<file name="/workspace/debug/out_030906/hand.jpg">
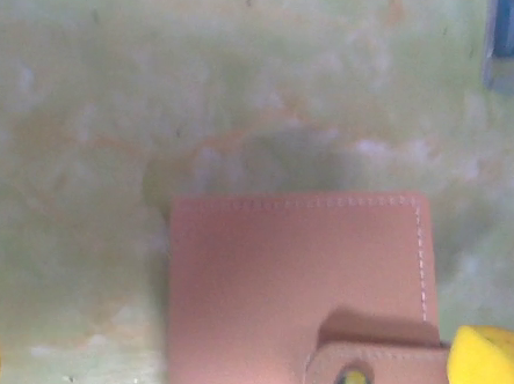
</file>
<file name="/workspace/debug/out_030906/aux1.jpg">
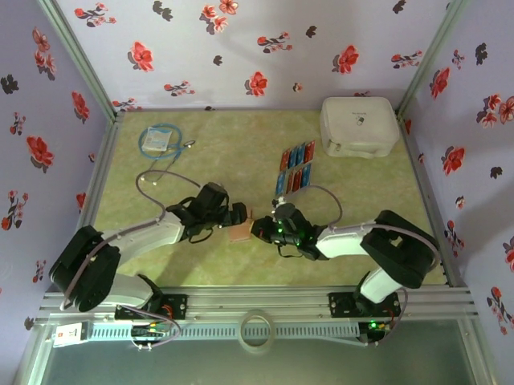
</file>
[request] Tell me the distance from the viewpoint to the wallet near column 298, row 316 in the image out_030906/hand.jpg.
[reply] Around 12.8 cm.
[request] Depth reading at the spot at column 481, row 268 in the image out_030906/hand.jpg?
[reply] Around 20.4 cm.
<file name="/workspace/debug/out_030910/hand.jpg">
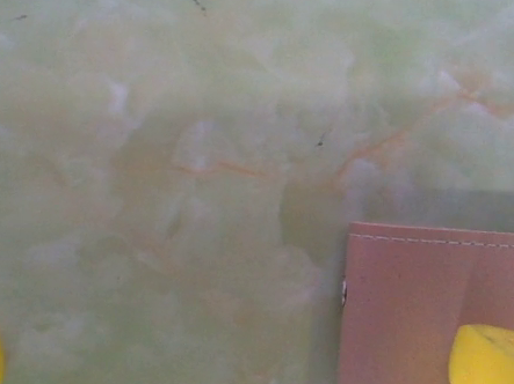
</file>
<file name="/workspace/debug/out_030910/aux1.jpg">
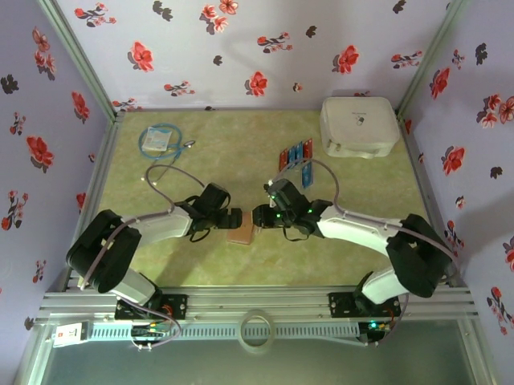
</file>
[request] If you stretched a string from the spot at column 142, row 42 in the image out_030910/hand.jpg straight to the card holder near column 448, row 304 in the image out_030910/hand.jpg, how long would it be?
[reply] Around 8.8 cm.
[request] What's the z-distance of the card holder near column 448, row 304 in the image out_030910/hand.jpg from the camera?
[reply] Around 10.1 cm.
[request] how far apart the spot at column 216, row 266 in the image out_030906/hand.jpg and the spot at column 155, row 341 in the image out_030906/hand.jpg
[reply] Around 3.4 cm.
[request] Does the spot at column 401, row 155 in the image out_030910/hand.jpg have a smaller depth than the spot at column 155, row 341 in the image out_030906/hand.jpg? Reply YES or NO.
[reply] YES.
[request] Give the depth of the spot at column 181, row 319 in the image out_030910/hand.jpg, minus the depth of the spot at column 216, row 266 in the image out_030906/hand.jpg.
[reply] -2.8 cm.
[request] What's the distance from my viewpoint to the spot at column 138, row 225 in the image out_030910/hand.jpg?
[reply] Around 9.9 cm.
